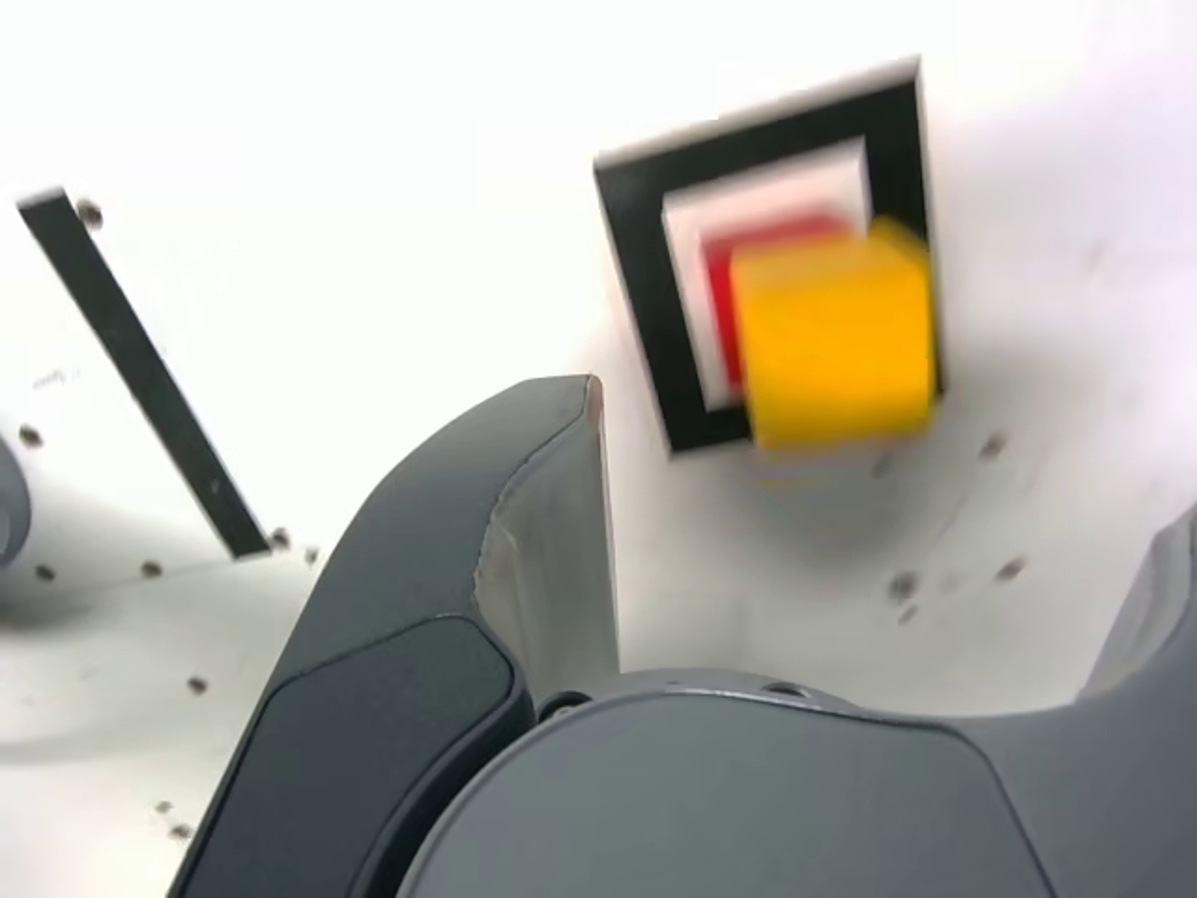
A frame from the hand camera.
Operator: Who's farther from the camera here, the small matte yellow cube or the black strip at (51, 219)?
Robot: The black strip.
Operator: Please work out how wide the small matte yellow cube is. No need to be exact.
Robot: 0.04 meters.
